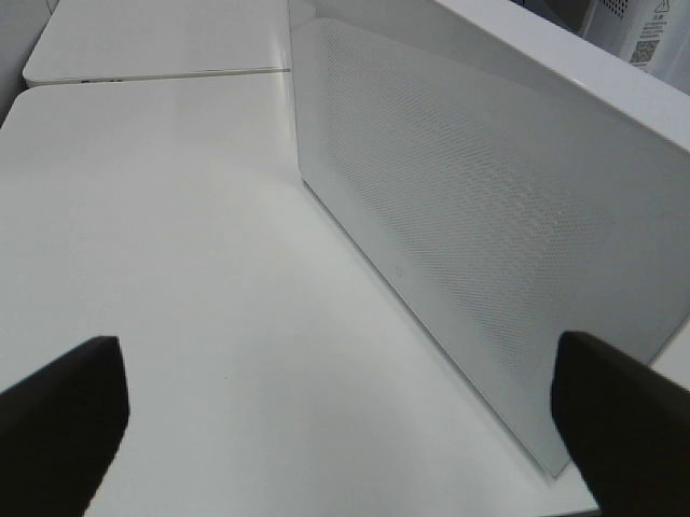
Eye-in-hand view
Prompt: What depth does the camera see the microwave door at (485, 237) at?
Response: ~287 millimetres

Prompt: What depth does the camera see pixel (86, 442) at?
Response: ~103 millimetres

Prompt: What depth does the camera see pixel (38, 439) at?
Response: ~88 millimetres

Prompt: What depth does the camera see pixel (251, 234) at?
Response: ~483 millimetres

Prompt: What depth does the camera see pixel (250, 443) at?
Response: ~354 millimetres

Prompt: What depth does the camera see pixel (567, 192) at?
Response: ~223 millimetres

